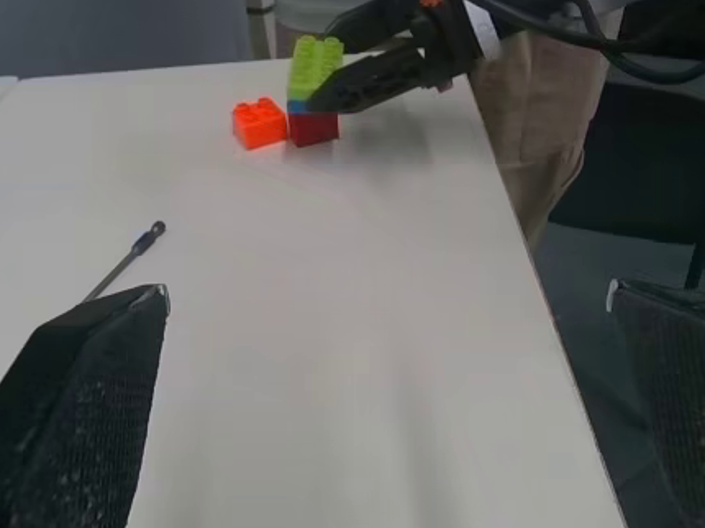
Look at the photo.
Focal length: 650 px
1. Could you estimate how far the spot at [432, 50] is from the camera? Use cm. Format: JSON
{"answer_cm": 35.8}
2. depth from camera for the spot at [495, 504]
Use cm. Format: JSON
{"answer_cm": 24.7}
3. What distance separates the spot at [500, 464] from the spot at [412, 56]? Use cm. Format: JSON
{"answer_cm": 22.5}
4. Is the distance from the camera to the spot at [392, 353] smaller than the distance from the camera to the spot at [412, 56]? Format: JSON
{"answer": true}
